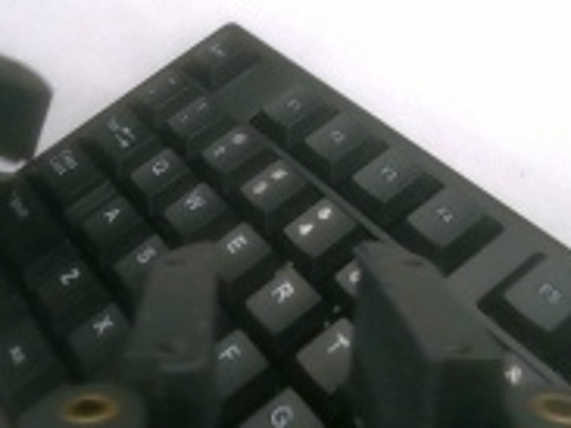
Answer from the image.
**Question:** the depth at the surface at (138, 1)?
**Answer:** 28.3 centimeters

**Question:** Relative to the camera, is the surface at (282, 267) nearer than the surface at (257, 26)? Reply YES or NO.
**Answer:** YES

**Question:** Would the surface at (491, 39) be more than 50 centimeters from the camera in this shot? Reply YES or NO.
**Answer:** NO

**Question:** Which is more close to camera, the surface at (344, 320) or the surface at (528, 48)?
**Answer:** the surface at (344, 320)

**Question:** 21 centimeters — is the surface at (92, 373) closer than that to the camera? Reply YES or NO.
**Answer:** YES

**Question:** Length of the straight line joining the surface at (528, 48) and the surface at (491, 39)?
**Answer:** 1.2 centimeters

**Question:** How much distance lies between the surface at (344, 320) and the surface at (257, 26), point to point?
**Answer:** 14.5 centimeters

